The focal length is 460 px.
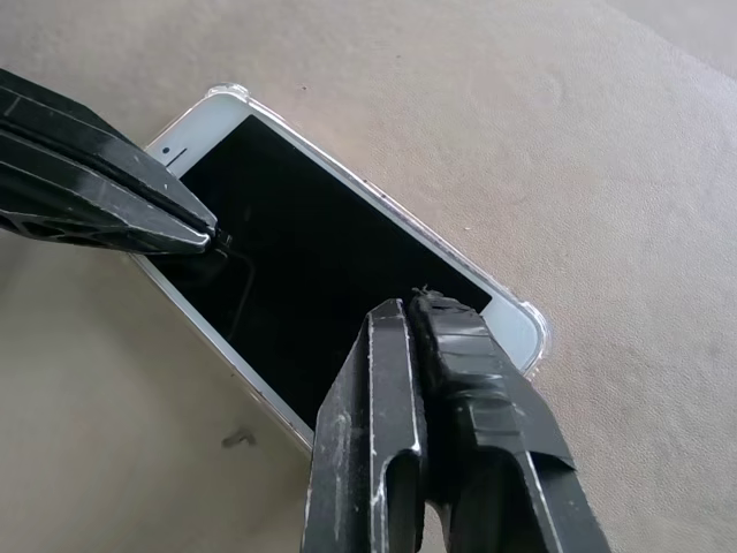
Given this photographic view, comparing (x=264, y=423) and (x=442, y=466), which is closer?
(x=442, y=466)

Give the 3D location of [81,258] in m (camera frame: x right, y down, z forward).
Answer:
(-0.075, -0.005, 0.120)

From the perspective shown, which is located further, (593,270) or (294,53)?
(294,53)

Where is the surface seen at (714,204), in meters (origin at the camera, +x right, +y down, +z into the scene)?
(0.084, -0.017, 0.108)

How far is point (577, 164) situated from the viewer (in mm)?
115

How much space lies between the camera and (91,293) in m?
0.116

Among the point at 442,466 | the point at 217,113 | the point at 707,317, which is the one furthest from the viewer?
the point at 217,113

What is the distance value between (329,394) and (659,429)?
0.077m

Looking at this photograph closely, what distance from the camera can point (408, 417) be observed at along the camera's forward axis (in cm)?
6.0

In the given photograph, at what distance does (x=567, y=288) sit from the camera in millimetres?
106

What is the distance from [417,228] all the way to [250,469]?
0.069 meters

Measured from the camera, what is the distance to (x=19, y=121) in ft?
0.318

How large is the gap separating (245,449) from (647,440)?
8.7 cm

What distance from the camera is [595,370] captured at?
0.332ft

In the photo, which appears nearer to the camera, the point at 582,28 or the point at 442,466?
the point at 442,466

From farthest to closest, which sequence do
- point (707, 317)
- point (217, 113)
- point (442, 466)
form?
point (217, 113) > point (707, 317) > point (442, 466)

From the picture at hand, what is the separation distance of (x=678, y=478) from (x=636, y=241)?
0.052 metres

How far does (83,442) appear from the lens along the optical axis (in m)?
0.105

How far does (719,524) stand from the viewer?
9.1 cm

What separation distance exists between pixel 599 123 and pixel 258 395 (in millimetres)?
110

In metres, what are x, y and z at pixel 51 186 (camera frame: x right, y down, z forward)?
(-0.066, -0.019, 0.096)

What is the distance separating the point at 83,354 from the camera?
112 millimetres

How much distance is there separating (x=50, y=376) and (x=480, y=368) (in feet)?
0.345
